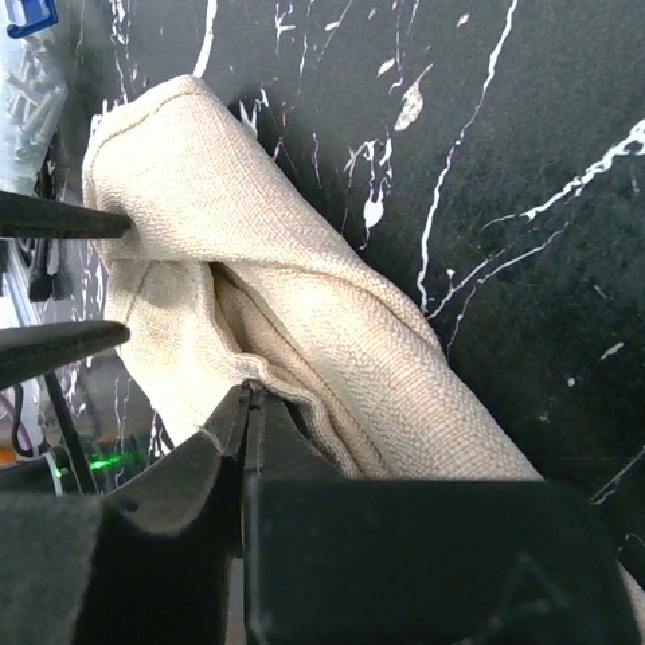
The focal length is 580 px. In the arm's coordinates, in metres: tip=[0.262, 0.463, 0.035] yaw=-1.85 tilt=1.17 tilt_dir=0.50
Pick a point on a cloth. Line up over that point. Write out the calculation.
Cloth: pixel (245, 296)
Going straight down, the gripper lands at: (249, 397)
Offset right in the image ≈ -0.004 m
Offset up in the image ≈ 0.026 m
Image right, in the arm's axes = (cos(yaw), sin(yaw)) = (cos(-1.85), sin(-1.85)) = (-0.276, -0.961)
Image up, in the arm's axes = (-sin(yaw), cos(yaw)) = (0.961, -0.276)
Move = offset right × image right + offset up × image up = -0.004 × (-0.276, -0.961) + 0.026 × (0.961, -0.276) = (0.026, -0.003) m
New position = tip + move = (0.262, 0.463) + (0.026, -0.003) = (0.288, 0.460) m
Length of the move = √(0.026² + (-0.003)²) = 0.026 m
Lined up to begin with (within 0.02 m)? 0.026 ≥ 0.02, so no
